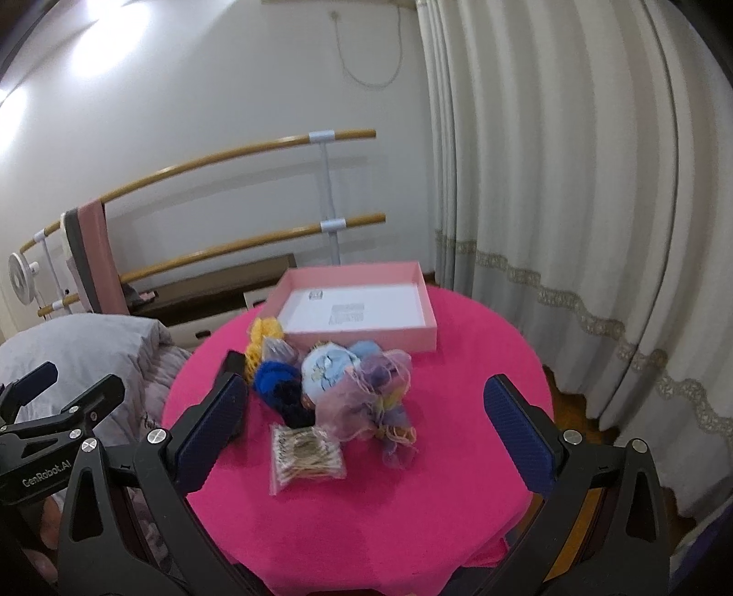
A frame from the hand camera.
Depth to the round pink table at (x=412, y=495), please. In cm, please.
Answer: 23.0 centimeters
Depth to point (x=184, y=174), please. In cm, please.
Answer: 133.1 centimeters
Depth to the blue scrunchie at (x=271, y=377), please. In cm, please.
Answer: 33.3 centimeters
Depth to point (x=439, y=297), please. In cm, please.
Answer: 56.0 centimeters
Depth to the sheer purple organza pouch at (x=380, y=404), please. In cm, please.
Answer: 29.0 centimeters
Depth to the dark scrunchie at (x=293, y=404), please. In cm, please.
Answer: 30.6 centimeters
